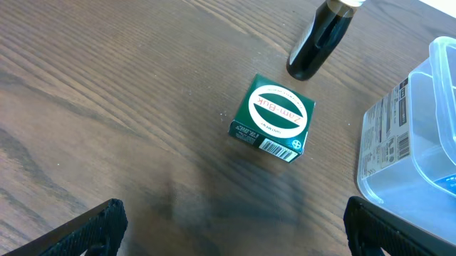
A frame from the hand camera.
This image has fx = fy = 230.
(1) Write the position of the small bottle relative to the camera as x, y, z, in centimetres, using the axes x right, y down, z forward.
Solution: (8.8, -9.0, 21.6)
